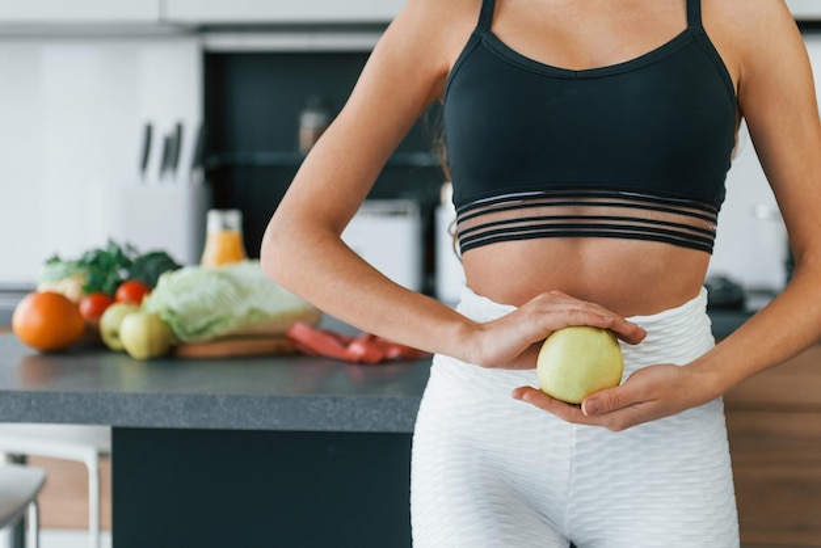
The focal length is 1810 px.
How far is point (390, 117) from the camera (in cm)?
172.5
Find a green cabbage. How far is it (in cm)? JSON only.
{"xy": [220, 300], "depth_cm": 233.7}
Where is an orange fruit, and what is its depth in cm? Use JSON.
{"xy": [47, 321], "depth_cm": 234.2}
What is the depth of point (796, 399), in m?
3.116
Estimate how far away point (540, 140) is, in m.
1.654
